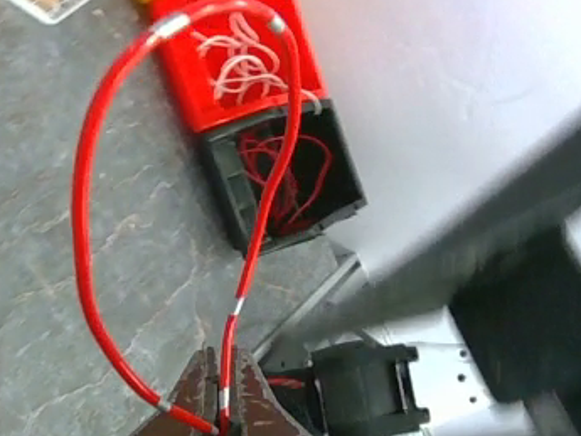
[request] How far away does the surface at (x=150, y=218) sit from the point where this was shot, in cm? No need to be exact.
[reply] Estimated at 54 centimeters.
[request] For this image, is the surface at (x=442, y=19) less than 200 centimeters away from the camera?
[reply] Yes
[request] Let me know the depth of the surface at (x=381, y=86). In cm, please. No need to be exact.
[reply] Roughly 77 centimeters.
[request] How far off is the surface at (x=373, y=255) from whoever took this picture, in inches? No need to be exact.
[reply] Looks like 33 inches.
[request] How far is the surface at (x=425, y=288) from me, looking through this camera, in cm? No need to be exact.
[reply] It's roughly 19 centimeters from the lens.
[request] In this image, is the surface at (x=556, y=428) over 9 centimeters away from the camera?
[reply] Yes
